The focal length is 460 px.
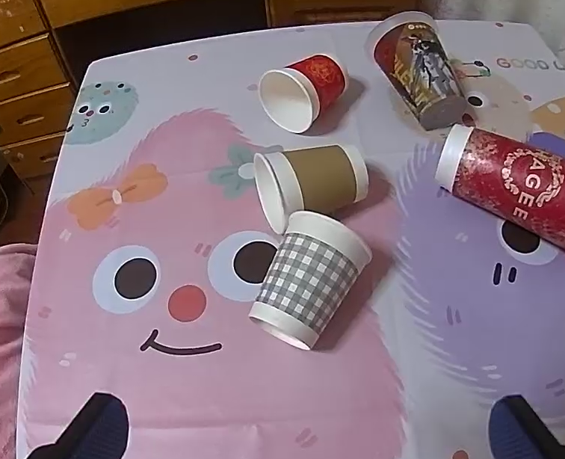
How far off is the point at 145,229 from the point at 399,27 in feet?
1.124

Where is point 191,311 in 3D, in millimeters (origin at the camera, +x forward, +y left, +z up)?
(383, 78, -69)

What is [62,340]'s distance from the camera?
376 mm

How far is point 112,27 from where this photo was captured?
3.077 feet

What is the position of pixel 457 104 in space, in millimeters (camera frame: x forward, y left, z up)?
(444, -179, 133)

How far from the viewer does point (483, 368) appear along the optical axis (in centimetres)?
33.4

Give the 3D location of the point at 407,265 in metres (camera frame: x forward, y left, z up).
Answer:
(0.391, -0.109, -0.031)

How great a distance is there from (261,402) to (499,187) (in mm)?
267

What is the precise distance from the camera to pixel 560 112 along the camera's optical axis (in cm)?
49.1

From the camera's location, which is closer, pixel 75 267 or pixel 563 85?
pixel 75 267

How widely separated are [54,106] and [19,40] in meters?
0.225

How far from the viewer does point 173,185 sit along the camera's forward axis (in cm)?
46.2

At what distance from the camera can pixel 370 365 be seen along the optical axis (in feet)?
1.134

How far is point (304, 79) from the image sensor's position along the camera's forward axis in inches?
17.29

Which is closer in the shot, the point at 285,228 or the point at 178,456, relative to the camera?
the point at 178,456

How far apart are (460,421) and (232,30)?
3.098 feet

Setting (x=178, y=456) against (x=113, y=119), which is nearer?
(x=178, y=456)

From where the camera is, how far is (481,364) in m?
0.336

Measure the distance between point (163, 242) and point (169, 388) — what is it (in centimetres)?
13.9

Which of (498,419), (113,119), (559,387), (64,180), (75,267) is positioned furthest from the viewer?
(113,119)

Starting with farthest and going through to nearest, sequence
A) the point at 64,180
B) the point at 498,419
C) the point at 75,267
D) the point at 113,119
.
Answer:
1. the point at 113,119
2. the point at 64,180
3. the point at 75,267
4. the point at 498,419

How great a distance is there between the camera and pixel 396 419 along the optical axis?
0.320 meters

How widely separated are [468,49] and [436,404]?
18.74 inches
